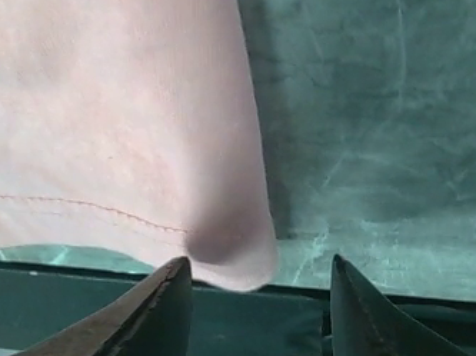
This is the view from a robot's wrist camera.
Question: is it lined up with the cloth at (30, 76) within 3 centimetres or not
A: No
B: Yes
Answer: A

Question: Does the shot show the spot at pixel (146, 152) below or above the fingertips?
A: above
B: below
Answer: A

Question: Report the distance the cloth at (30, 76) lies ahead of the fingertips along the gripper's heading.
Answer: 1.3 centimetres

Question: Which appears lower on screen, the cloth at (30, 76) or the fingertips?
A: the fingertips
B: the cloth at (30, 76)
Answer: A

